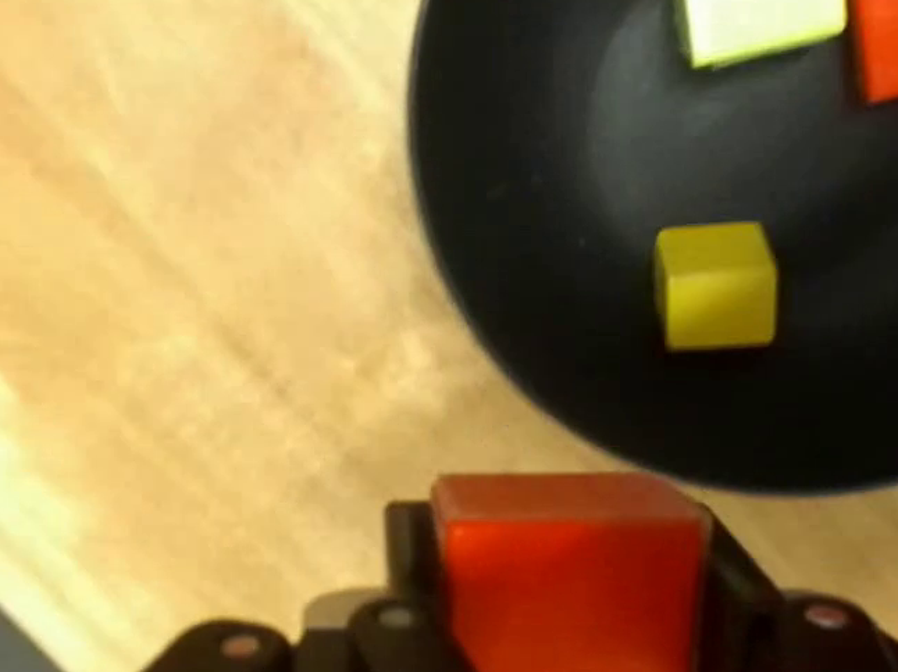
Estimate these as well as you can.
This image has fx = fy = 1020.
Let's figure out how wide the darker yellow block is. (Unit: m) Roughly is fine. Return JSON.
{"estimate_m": 0.03}
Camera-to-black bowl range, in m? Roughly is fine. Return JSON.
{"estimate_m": 0.27}
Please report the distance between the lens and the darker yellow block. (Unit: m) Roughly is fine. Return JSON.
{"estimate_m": 0.27}
